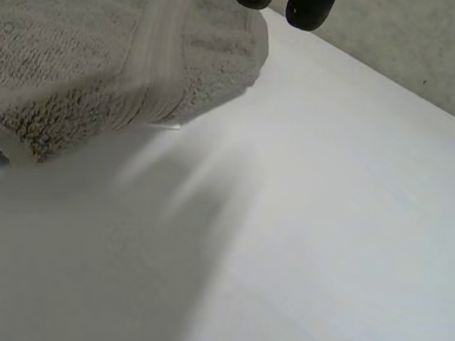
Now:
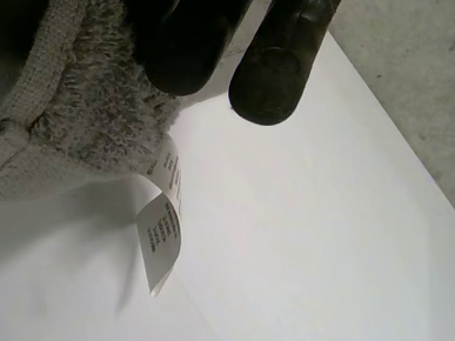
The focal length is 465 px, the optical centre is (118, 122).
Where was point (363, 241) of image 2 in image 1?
out of view
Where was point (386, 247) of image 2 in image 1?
out of view
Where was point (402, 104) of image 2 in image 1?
out of view
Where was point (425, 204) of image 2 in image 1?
out of view
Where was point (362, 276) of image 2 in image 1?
out of view
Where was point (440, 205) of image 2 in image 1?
out of view
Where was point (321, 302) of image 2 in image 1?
out of view
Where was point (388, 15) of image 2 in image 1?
[407, 24]
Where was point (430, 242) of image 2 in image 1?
out of view
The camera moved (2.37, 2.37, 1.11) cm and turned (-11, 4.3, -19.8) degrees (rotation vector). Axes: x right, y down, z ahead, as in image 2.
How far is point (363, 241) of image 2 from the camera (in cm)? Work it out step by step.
Same point in image 1: out of view, so can't triangulate
Depth by eye ≈ 31.8 cm
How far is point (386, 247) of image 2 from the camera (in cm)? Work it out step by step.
Same point in image 1: out of view, so can't triangulate
Depth by eye ≈ 34.3 cm
